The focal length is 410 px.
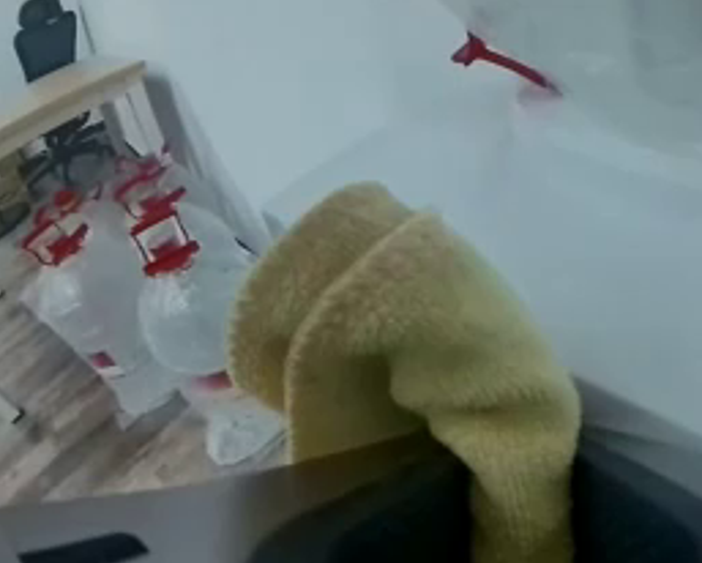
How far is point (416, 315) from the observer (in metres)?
0.085

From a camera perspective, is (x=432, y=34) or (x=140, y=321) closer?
(x=432, y=34)

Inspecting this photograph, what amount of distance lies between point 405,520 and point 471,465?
0.018 meters

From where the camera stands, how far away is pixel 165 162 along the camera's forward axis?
1198 millimetres

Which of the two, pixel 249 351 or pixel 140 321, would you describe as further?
pixel 140 321

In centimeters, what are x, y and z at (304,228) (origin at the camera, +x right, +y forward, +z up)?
(-1.1, 10.2, 1.2)

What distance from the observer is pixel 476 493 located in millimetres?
86

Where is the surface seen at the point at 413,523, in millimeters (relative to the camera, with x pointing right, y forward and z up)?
(9, 78, -48)

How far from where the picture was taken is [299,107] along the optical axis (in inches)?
26.94

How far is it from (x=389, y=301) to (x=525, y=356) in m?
0.031

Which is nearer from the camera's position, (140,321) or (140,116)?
(140,321)

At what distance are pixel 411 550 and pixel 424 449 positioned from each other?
0.072ft

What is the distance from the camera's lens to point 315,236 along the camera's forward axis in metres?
0.101

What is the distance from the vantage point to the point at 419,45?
413mm

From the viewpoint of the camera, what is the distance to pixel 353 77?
0.532 m

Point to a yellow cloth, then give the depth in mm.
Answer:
(441,386), 87 mm

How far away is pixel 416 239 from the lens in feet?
0.291
